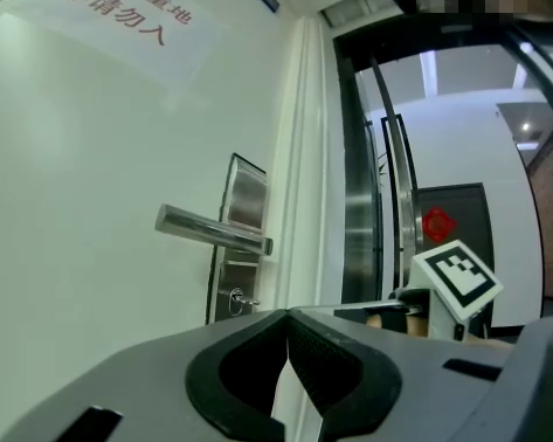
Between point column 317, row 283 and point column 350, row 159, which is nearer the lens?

point column 317, row 283

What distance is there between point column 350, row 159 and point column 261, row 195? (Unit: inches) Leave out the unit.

21.0

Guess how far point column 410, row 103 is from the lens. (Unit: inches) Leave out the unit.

78.0

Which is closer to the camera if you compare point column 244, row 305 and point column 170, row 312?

point column 170, row 312

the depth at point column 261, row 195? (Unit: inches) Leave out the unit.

11.1

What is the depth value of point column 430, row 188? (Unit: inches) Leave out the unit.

70.6

